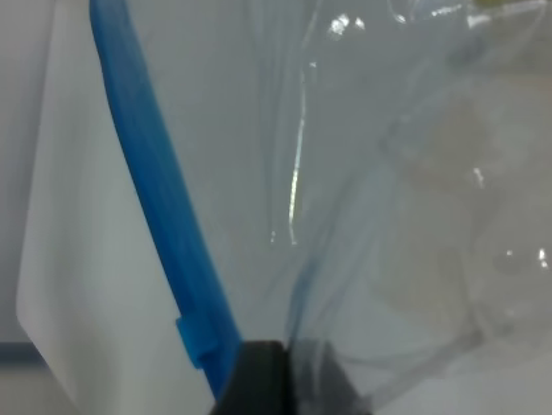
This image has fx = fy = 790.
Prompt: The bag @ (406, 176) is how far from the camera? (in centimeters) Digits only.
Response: 30.0

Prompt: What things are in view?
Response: A clear plastic bag with a blue zip slider, a white surface, and the dark tips of a gripper.

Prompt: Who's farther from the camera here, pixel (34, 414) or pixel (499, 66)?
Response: pixel (34, 414)

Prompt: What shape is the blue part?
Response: A long, narrow strip

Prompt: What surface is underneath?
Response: It is a plain white or pale grey surface.

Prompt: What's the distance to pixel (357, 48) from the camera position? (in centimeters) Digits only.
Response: 33.3

